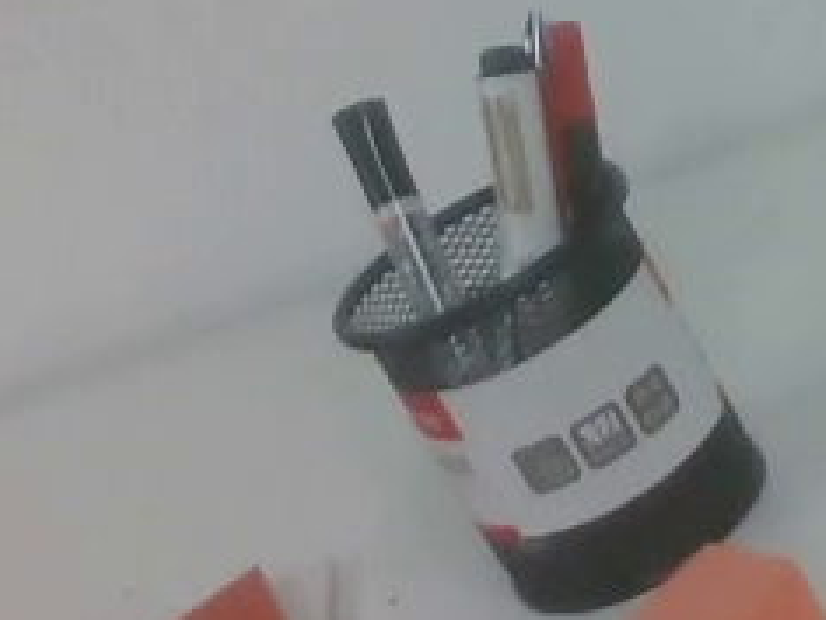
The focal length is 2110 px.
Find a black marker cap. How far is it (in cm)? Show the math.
Pixel: (369, 127)
Edge pixels: (357, 107), (392, 198)
Apparent size = √((392 − 357)² + (198 − 107)²) = 97 px
Actual size ≈ 2.7 cm
Distance = focal length × actual size / apparent size = 2110 × 2.7 / 97 = 58.7 cm
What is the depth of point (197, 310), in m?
0.960
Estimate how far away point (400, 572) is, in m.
0.661
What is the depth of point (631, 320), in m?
0.560
